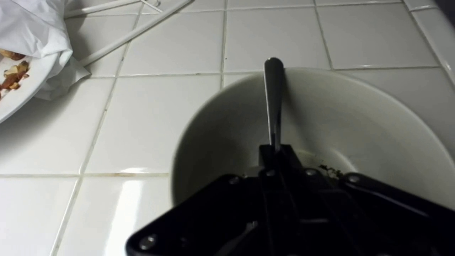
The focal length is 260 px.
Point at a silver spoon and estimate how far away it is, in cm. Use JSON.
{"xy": [273, 100], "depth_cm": 16.9}
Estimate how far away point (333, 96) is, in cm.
18.0
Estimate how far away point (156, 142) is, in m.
0.229
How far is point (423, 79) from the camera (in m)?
0.246
